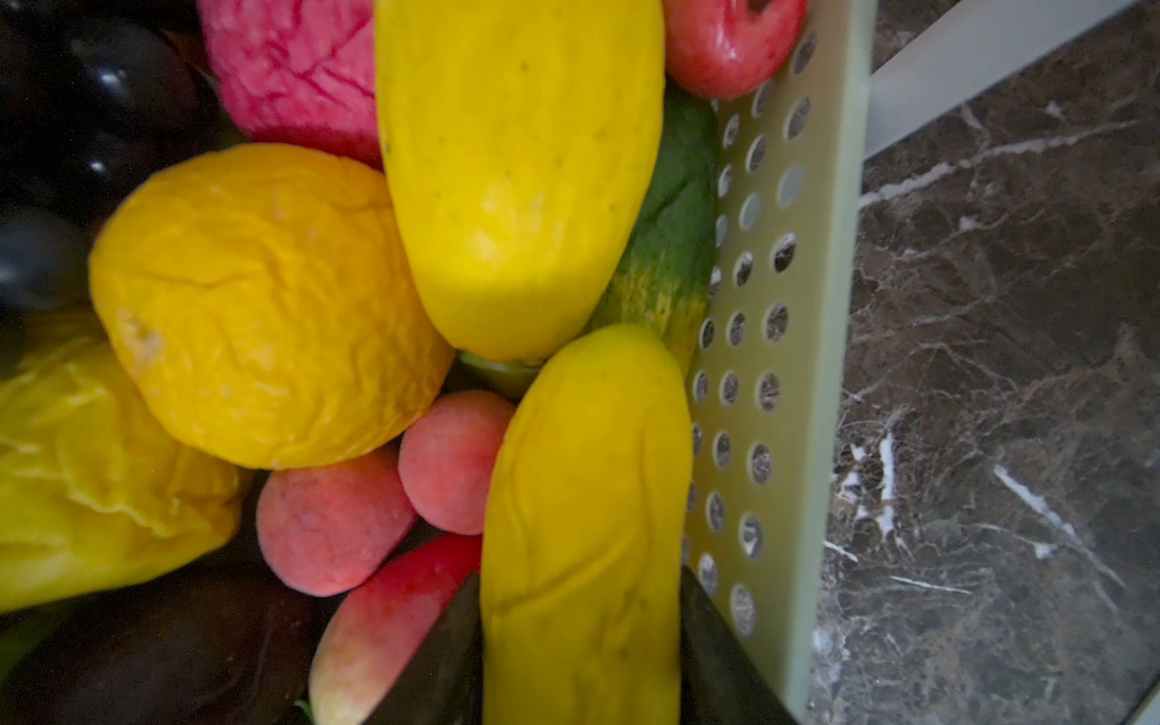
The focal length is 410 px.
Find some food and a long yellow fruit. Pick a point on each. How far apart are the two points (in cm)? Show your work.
Food: pixel (594, 466), depth ≈ 6.9 cm
Long yellow fruit: pixel (521, 89), depth ≈ 6.3 cm
Offset across the image ≈ 5.8 cm
Depth offset = 6.9 - 6.3 = 0.6 cm
Distance = √(offset across the image² + depth offset²) = √(5.8² + 0.6²) = 5.8 cm
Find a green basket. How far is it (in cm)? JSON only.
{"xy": [767, 364], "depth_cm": 9.2}
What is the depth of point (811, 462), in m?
0.077
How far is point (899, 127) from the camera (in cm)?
8.2
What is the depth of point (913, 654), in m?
0.170
